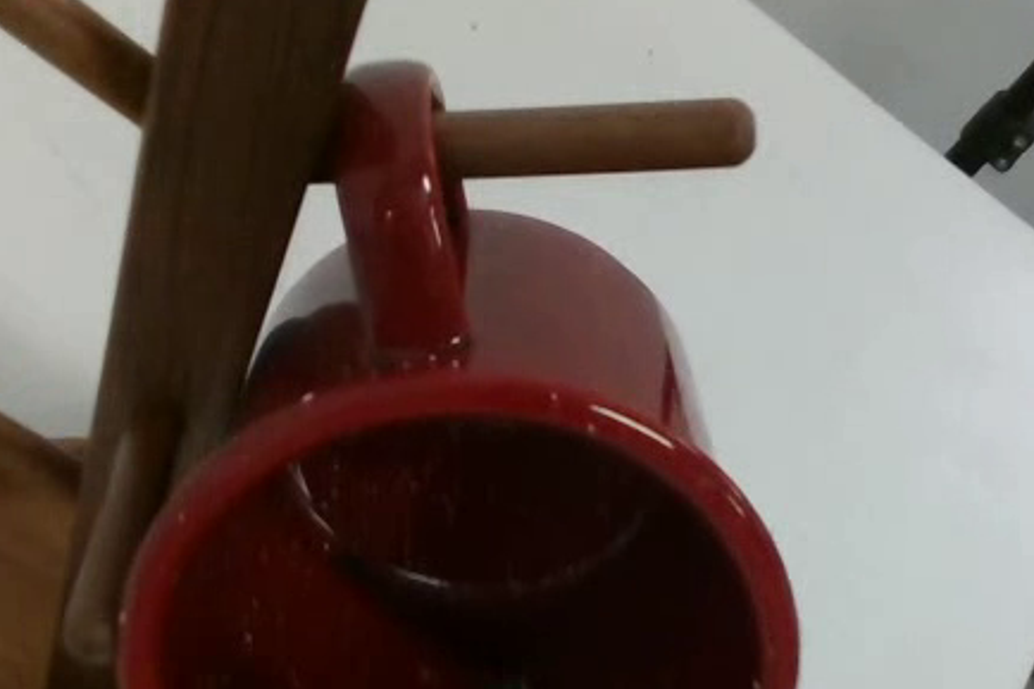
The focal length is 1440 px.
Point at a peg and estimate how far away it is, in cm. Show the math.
Pixel: (613, 134)
Opposite edges: (442, 147), (756, 131)
Size in the image = √((756 − 442)² + (147 − 131)²) = 314 px
Physical size ≈ 4.3 cm
Distance from the camera = focal length × physical size / size in the image = 1440 × 4.3 / 314 = 19.7 cm
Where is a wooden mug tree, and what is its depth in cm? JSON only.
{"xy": [229, 256], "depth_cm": 21.6}
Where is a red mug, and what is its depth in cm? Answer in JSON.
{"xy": [553, 349], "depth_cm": 20.5}
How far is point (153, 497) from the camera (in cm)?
24.1
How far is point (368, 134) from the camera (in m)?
0.199
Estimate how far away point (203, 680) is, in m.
0.229
